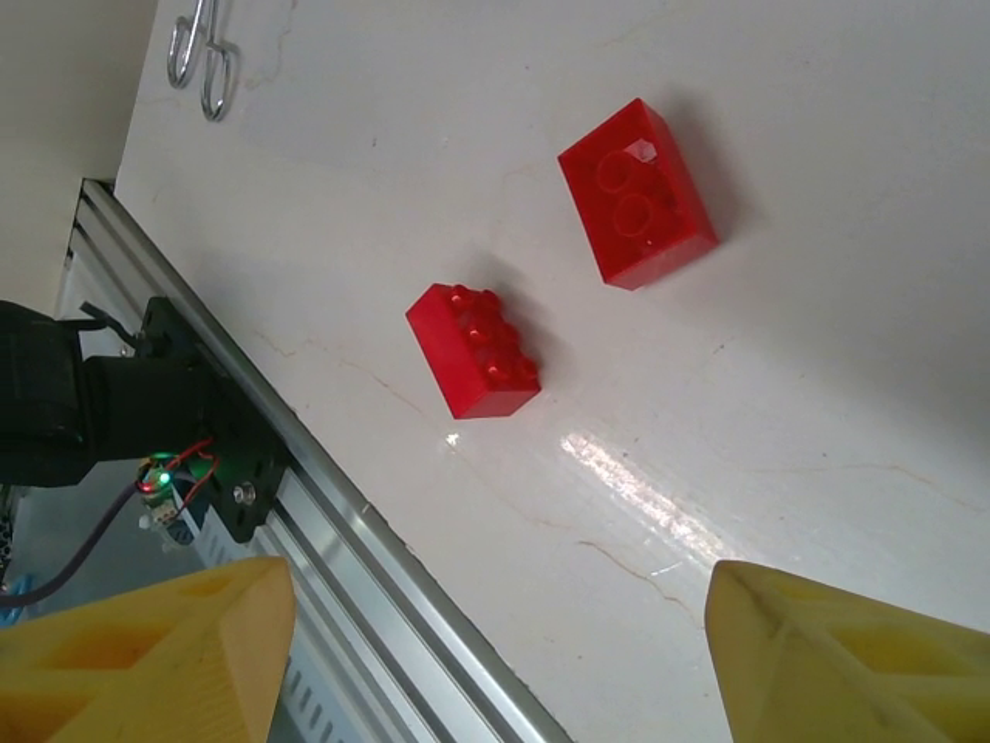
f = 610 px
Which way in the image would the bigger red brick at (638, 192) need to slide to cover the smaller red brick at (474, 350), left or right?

left

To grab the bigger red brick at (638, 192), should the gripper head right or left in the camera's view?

right

